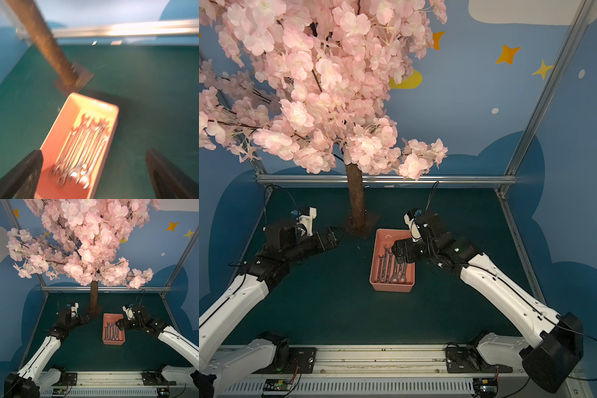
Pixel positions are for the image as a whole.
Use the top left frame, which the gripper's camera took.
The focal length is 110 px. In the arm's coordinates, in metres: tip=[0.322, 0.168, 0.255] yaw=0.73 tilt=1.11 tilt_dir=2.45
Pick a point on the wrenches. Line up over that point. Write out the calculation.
Wrenches: at (84, 150)
Spot straight below the gripper: (118, 177)
Gap right in the picture ~ -0.096 m
Gap up in the picture ~ 0.066 m
Picture right, in the arm's axes = (cos(yaw), sin(yaw)) = (cos(0.73), sin(0.73)) = (0.745, 0.667)
Picture up, in the arm's axes = (-sin(yaw), cos(yaw)) = (-0.667, 0.745)
Move = gap right * picture right + gap up * picture up = -0.096 * (0.745, 0.667) + 0.066 * (-0.667, 0.745) = (-0.116, -0.015) m
Goal = tip + move = (0.322, 0.168) + (-0.116, -0.015) = (0.206, 0.153) m
Length of the move = sqrt((-0.116)**2 + (-0.015)**2) = 0.117 m
Lined up to begin with (within 0.02 m)? 0.117 >= 0.02, so no
